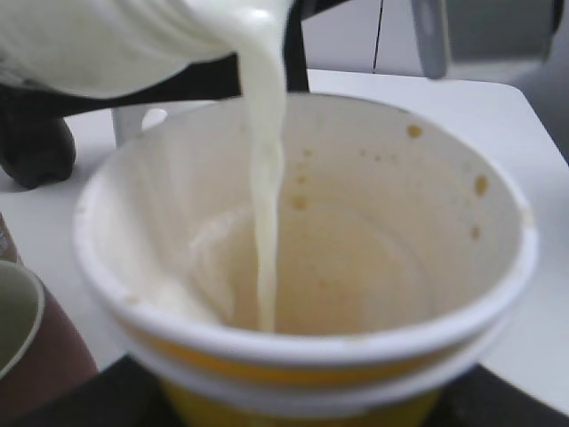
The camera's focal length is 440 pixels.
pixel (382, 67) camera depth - 0.659 meters
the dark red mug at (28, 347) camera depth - 0.149 meters
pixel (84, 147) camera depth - 0.430 meters
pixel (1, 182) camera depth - 0.380 meters
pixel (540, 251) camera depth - 0.328 meters
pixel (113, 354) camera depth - 0.242 meters
